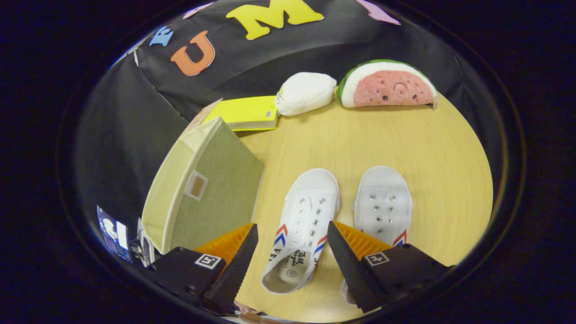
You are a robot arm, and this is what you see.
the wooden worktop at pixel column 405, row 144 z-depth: 229 mm
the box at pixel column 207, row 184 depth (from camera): 194 mm
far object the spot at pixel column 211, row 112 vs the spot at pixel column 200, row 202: the spot at pixel column 211, row 112
